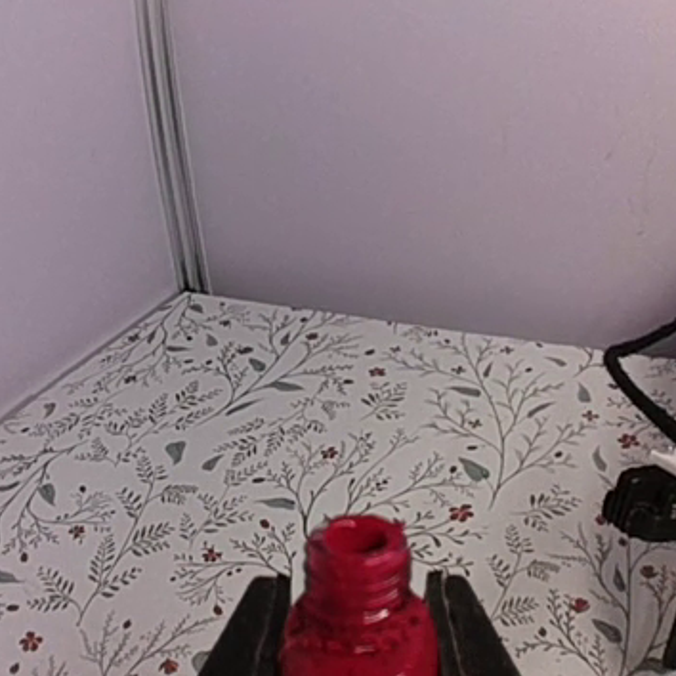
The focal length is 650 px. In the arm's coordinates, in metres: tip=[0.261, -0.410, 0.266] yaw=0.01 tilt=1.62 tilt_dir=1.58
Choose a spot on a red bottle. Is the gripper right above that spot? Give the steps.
Red bottle: at (358, 636)
Going straight down, the gripper lands: below the image
Offset right in the image ≈ 0.001 m
Offset up in the image ≈ -0.021 m (as if seen from straight overhead; perspective puts the point's pixel above the landing spot)
Image right, in the arm's axes = (cos(yaw), sin(yaw)) = (cos(0.01), sin(0.01)) = (1.000, 0.010)
Image up, in the arm's axes = (-sin(yaw), cos(yaw)) = (-0.010, 1.000)
Move = offset right * image right + offset up * image up = 0.001 * (1.000, 0.010) + (-0.021) * (-0.010, 1.000) = (0.001, -0.021) m
Target = tip + move = (0.261, -0.410) + (0.001, -0.021) = (0.262, -0.431) m
Distance to move = sqrt(0.001^2 + (-0.021)^2) = 0.021 m
Lined up (within 0.02 m)? 0.021 >= 0.02, so no
